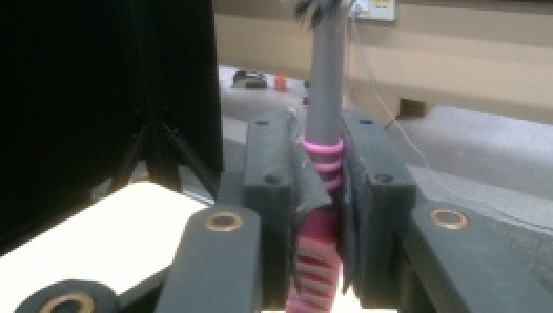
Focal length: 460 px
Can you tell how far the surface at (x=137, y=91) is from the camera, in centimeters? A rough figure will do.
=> 141
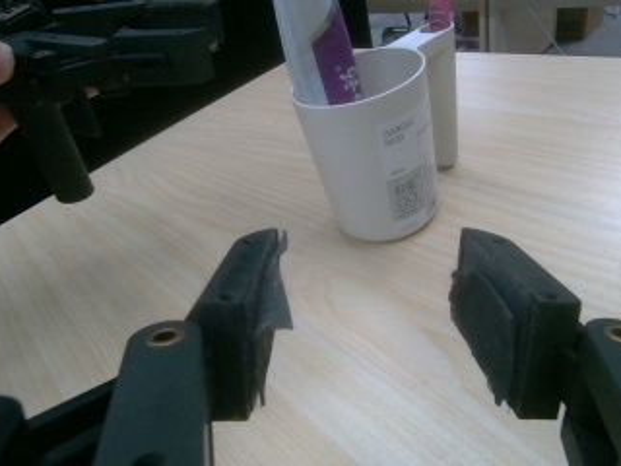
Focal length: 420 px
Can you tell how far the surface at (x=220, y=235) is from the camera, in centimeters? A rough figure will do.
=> 32
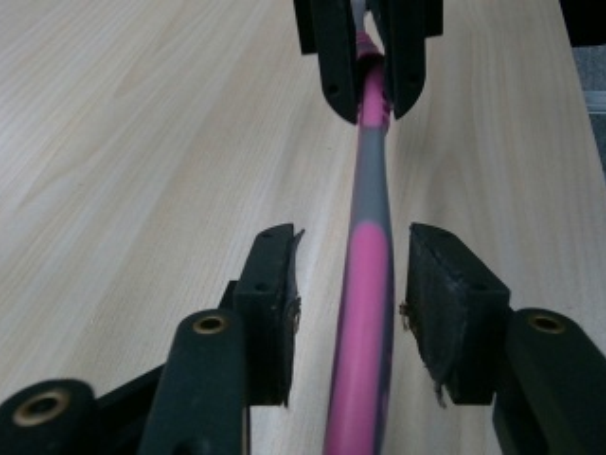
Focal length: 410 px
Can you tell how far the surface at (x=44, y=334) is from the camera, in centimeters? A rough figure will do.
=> 15
